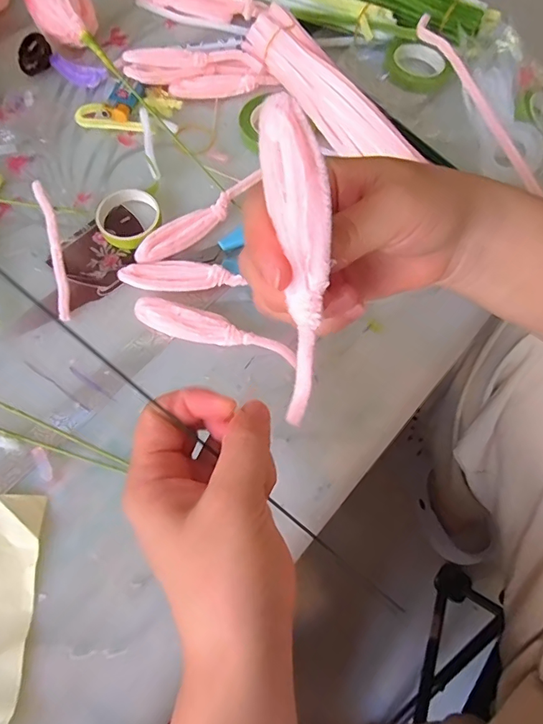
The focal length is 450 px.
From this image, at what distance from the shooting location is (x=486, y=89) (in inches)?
15.51

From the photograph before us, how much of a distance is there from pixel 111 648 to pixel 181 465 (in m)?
0.134

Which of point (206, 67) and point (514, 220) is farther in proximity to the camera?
point (206, 67)

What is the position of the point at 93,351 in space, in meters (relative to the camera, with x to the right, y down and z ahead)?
(-0.129, -0.007, 0.327)

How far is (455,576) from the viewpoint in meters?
0.658

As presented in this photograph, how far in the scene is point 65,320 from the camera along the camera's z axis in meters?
0.333

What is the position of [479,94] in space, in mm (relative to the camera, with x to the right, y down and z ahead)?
(174, -223, 376)

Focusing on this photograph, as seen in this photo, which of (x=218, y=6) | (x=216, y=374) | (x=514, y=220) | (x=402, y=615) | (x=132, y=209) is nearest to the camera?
(x=514, y=220)

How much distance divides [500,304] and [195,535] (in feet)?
0.677

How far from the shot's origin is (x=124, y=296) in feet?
1.125

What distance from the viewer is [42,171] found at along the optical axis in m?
0.390

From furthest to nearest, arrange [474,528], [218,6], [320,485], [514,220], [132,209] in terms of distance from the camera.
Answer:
[474,528]
[218,6]
[132,209]
[320,485]
[514,220]

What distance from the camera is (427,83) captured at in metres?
0.409

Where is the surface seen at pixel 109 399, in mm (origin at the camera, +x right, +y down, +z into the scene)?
(-113, 26, 314)

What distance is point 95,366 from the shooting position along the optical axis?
0.322 metres

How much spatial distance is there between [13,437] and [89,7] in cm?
41.0

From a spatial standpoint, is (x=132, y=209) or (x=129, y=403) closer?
(x=129, y=403)

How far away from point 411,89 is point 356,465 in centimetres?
34.6

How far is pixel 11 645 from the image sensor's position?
0.833 ft

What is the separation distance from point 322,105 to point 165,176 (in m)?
0.145

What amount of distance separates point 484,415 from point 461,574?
37.2 centimetres

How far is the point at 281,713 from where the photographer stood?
0.612 ft

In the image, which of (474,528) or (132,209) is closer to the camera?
(132,209)
